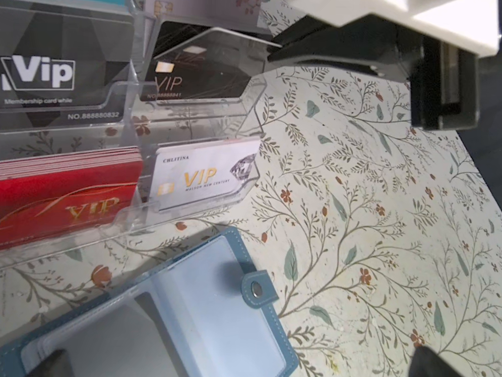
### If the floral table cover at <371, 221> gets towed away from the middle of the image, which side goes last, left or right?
left

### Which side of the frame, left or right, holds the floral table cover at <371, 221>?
right

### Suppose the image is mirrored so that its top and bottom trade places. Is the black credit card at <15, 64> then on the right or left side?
left

